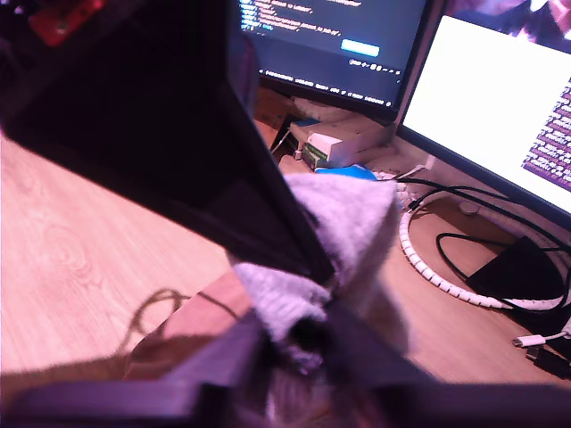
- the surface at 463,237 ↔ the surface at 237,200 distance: 51.9 centimeters.
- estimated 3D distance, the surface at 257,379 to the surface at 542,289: 48.9 centimeters.
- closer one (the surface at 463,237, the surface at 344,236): The surface at 344,236.
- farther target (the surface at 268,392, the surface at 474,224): The surface at 474,224.
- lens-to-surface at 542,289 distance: 47.7 centimeters.
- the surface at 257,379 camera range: 9.5 centimeters.
